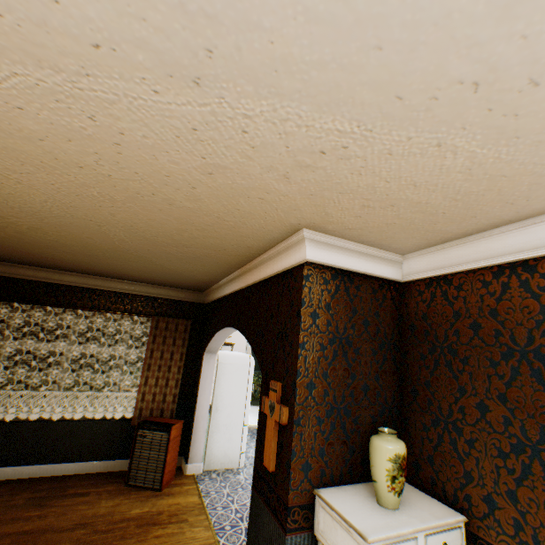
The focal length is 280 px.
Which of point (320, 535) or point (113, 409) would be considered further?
point (113, 409)

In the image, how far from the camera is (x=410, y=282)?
102 inches

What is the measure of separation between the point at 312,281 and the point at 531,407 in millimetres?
1546

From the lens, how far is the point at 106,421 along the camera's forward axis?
4942 mm

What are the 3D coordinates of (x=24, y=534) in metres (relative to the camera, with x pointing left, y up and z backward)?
(2.78, -2.94, -3.24)

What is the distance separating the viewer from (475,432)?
6.25 feet

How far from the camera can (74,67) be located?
3.29ft

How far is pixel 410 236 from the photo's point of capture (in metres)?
2.16

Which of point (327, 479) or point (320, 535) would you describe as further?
point (327, 479)

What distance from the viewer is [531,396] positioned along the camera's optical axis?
1.67 m

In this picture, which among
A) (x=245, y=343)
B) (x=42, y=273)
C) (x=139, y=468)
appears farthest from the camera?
(x=245, y=343)

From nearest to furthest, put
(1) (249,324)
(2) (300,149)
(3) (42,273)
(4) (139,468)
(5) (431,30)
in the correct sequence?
(5) (431,30) → (2) (300,149) → (1) (249,324) → (4) (139,468) → (3) (42,273)

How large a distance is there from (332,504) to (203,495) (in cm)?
346

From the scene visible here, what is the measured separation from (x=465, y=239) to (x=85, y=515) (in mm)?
5291

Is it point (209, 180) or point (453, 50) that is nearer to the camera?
point (453, 50)

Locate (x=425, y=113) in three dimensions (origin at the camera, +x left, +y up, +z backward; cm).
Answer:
(-57, 60, -105)

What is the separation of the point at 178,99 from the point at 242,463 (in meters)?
6.16

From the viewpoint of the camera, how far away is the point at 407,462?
2319mm

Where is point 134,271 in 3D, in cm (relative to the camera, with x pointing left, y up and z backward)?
(215, 3, -443)

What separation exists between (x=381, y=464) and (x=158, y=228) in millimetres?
2458

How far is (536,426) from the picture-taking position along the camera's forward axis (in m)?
1.63

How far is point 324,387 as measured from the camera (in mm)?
2208

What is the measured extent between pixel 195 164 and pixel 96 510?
15.5 ft
